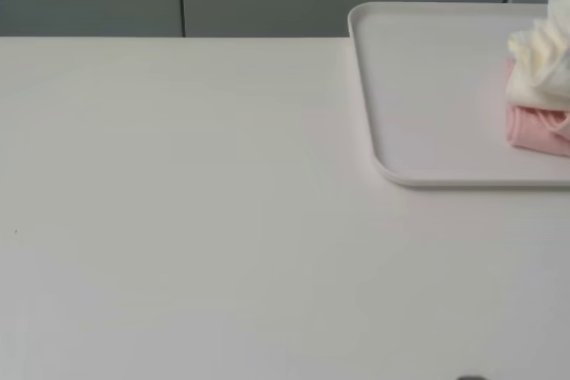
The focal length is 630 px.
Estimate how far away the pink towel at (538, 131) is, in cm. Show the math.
Physical size ≈ 3.4 cm
Edges: (536, 150), (541, 109)
Size in the image = √((541 - 536)² + (150 - 109)²) = 41 px
Distance from the camera = focal length × physical size / size in the image = 630 × 3.4 / 41 = 52.2 cm
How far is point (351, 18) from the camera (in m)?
0.677
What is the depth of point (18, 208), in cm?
50.6
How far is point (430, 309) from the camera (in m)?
0.455
